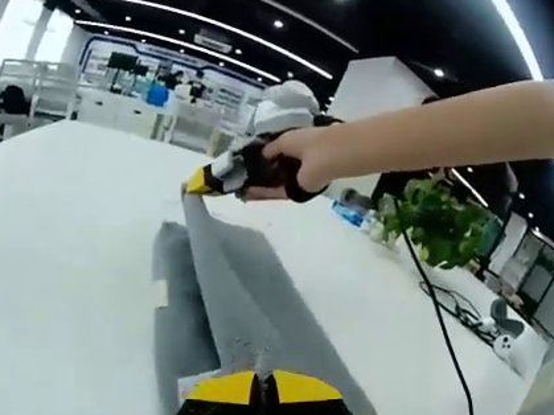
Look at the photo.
(1) does point column 357, row 69 sit closer to the lens than point column 336, row 56 does
Solution: Yes
(2) does point column 329, row 222 sit closer to the lens than point column 113, row 119 does
Solution: Yes
(3) does point column 208, row 42 sit closer to the lens than point column 159, row 315 does
Solution: No
(4) Depth of point column 434, row 279 from the viewer?
Solution: 84 cm
(5) What is the true 3D distance from point column 329, row 222 to point column 357, row 69?
Solution: 387 cm
